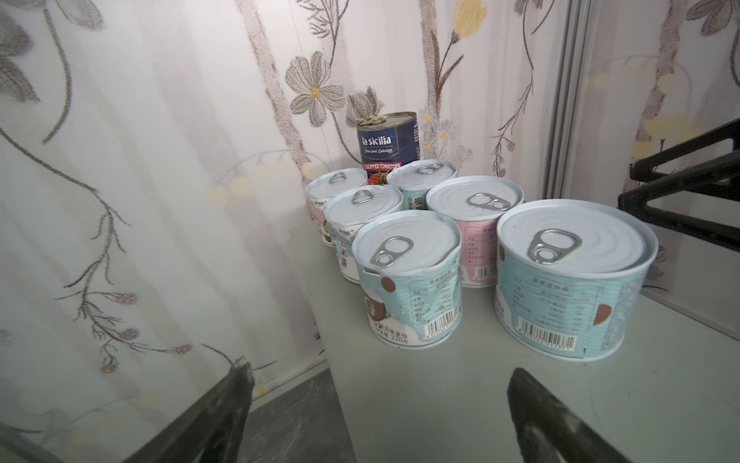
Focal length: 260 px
Straight-line range from the fingertips to the short pink-labelled can seen at [335, 182]: 24 cm.
Lining up the fingers on the pink can seen at [474, 200] means moving them 8 cm right and 1 cm up.
Along the gripper's own axes, the teal can seen at [407, 246] is offset from the fingertips by 2 cm right, 0 cm up and 9 cm forward.
